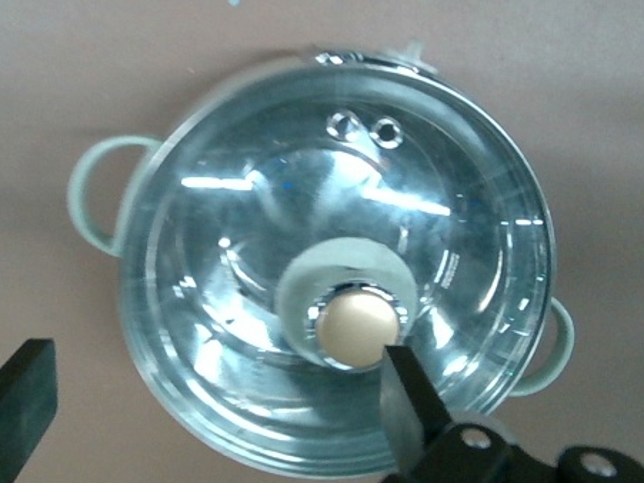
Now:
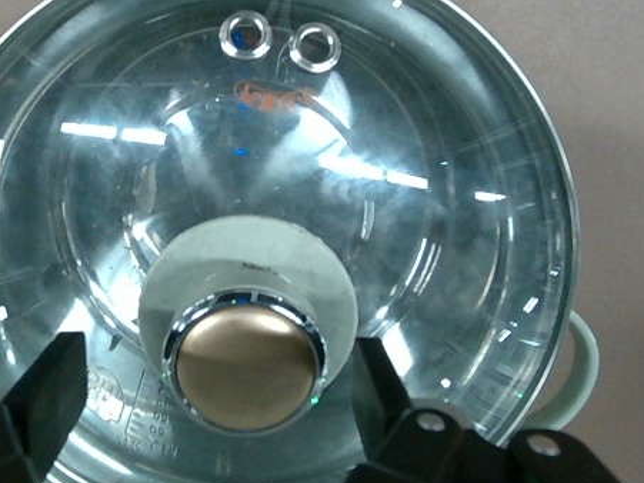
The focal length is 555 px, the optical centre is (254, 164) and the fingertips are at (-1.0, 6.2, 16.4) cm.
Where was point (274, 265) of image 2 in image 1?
[365, 267]
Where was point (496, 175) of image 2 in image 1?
[497, 203]
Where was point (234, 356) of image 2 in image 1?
[354, 322]
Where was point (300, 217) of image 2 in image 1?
[370, 239]
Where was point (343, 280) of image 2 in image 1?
[408, 276]
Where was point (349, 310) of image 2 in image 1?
[411, 295]
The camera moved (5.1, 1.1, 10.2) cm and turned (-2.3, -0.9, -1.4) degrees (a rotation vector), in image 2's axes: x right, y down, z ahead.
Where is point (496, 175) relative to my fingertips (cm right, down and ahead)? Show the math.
In image 1: (497, 203)
Lens distortion: small, but the parallax is too slight for a reliable depth
Depth: about 19.3 cm
Right of the camera = (x - centre x) * depth / focal length = (496 - 254) * 19.3 / 555 = 8.4 cm
Down from the camera = (y - centre y) * depth / focal length = (175 - 164) * 19.3 / 555 = 0.4 cm
Offset = (right, down, depth) - fingertips = (8.4, 0.4, 19.3) - (-1.0, 6.2, 16.4) = (9.4, -5.8, 2.9) cm
Would the fingertips close on that exact spot? no
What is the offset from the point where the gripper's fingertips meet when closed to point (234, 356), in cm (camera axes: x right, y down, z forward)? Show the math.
In image 1: (354, 322)
Lens distortion: small
Without the rotation = (354, 322) rotated by (2.3, 0.9, 1.4) degrees = (358, 301)
Disparity in x = 358 - 234 = 124 px
Pixels from centre = 358 - 254 = 104 px
Depth = (focal length * move right - pixels from centre * move ahead) / disparity = (555 * 5.1 - 104 * 10.2) / 124 = (2830.5 - 1060.8) / 124 = 1769.7 / 124 = 14.3 cm
Right of the camera = (x - centre x) * depth / focal length = (234 - 254) * 14.3 / 555 = -0.5 cm
Down from the camera = (y - centre y) * depth / focal length = (356 - 164) * 14.3 / 555 = 4.9 cm
Offset = (right, down, depth) - fingertips = (-0.5, 4.9, 14.3) - (-1.0, 6.2, 16.4) = (0.5, -1.3, -2.1) cm
Would the fingertips close on that exact spot? maybe
